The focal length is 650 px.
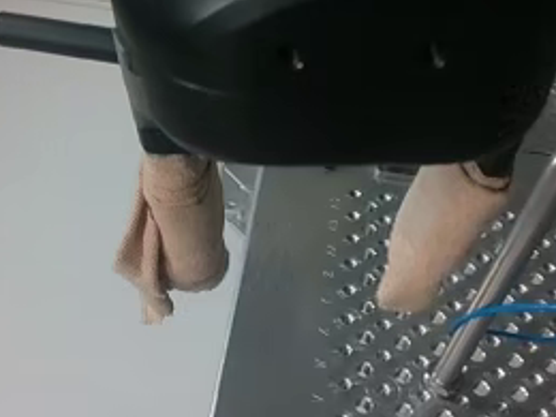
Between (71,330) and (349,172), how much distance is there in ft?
2.87

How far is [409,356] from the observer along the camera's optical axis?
34.6 centimetres

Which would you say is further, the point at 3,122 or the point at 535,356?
the point at 3,122

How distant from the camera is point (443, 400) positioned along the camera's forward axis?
1.082 feet

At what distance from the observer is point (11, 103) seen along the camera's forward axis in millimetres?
1565

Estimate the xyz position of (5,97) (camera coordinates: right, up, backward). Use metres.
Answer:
(-0.657, 0.268, -1.576)

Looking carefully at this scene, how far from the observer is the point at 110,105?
1.62 meters

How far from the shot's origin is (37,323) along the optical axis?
3.834ft

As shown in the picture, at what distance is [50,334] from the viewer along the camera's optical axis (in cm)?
115.5

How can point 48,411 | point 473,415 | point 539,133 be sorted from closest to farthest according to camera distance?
1. point 473,415
2. point 539,133
3. point 48,411

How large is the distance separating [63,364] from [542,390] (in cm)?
94.4

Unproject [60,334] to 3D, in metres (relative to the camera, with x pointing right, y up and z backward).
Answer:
(-0.388, -0.226, -1.158)

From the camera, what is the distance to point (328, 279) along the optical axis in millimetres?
377

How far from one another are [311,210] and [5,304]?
94.9 centimetres

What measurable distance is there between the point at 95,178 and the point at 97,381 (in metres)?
0.51

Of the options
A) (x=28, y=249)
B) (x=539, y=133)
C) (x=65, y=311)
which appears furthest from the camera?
(x=28, y=249)

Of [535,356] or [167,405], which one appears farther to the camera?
[167,405]

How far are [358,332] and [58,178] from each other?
119.1cm

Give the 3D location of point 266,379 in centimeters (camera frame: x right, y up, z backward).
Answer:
(-0.6, -8.7, -32.9)

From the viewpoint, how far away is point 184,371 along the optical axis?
113.1 centimetres

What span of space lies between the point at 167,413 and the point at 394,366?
2.646 feet

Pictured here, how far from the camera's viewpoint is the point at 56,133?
152.1 cm

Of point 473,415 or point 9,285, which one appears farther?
point 9,285
